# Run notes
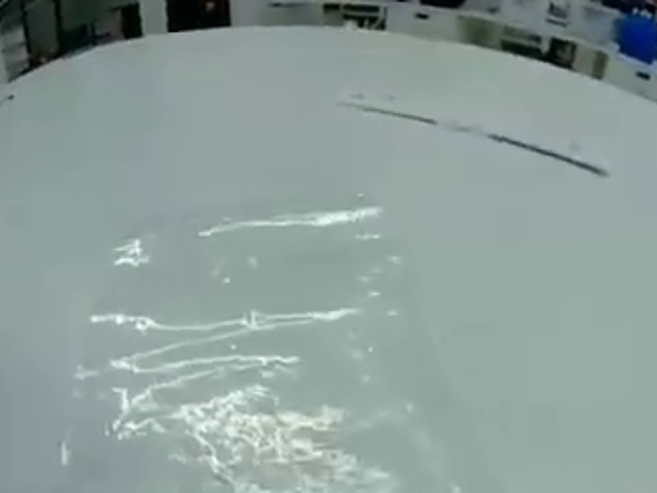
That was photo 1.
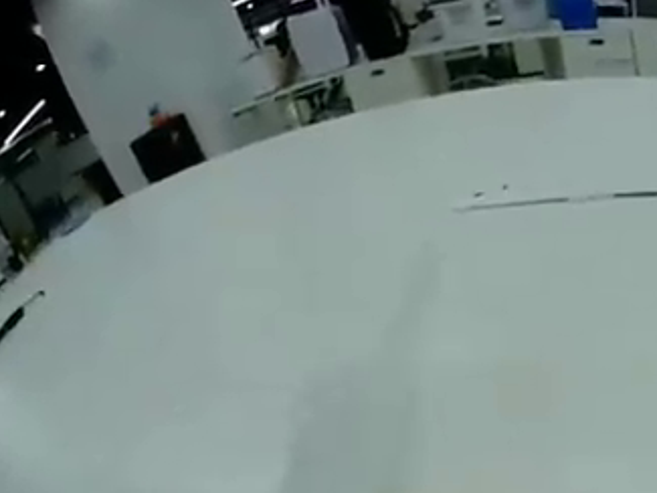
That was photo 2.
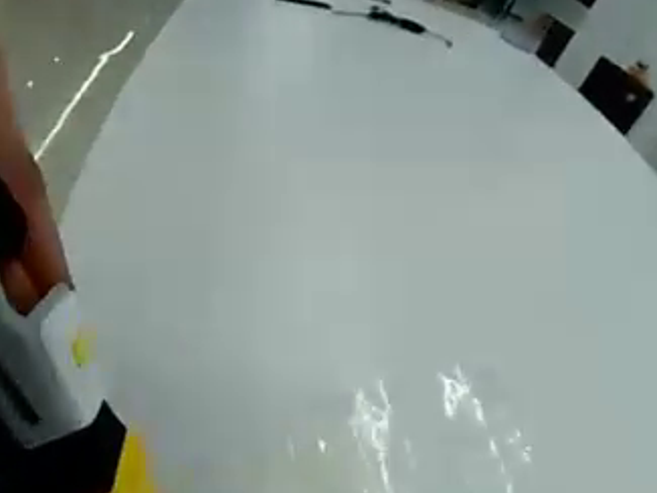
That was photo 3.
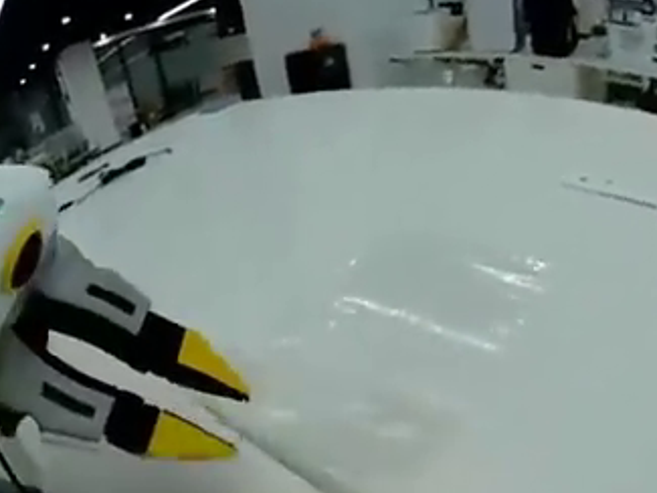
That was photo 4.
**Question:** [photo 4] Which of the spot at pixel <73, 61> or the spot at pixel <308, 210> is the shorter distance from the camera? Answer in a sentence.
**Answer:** Of the spot at pixel <308, 210> and the spot at pixel <73, 61>, the one nearer the lens is the spot at pixel <308, 210>.

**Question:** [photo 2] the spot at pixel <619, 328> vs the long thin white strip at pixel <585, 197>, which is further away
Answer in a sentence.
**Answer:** Of the two, the spot at pixel <619, 328> and the long thin white strip at pixel <585, 197>, the farther is the long thin white strip at pixel <585, 197>.

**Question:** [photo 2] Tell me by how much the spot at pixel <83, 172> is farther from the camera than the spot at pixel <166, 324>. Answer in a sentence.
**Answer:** The spot at pixel <83, 172> is farther from the camera than the spot at pixel <166, 324> by 228.1 cm.

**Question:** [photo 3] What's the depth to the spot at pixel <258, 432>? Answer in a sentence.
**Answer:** The image puts the spot at pixel <258, 432> at a depth of 21.2 cm.

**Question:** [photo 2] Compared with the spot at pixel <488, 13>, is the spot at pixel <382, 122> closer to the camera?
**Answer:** yes

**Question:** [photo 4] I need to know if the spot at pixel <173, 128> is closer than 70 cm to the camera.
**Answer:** no

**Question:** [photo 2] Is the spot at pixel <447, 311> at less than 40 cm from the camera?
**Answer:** yes

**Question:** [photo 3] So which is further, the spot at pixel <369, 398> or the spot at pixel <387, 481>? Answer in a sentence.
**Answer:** Of the pair the spot at pixel <369, 398> and the spot at pixel <387, 481>, the one farther out is the spot at pixel <369, 398>.

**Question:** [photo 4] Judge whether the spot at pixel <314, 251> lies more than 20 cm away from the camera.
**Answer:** yes

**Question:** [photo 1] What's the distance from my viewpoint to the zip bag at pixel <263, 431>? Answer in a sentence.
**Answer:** The image puts the zip bag at pixel <263, 431> at a depth of 15.2 cm.

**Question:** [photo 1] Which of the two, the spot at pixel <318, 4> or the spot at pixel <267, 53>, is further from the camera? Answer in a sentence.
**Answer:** Of the spot at pixel <318, 4> and the spot at pixel <267, 53>, the one sitting further away is the spot at pixel <318, 4>.

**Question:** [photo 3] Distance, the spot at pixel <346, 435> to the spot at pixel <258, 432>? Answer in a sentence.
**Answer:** The vector from the spot at pixel <346, 435> to the spot at pixel <258, 432> has a length of 5.1 cm.

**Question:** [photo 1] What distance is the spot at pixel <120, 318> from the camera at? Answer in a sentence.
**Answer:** The scene depth at the spot at pixel <120, 318> is 20.5 cm.

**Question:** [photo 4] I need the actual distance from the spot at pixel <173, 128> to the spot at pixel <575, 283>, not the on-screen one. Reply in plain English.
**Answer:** Straight-line distance, the spot at pixel <173, 128> to the spot at pixel <575, 283>: 154.1 cm.

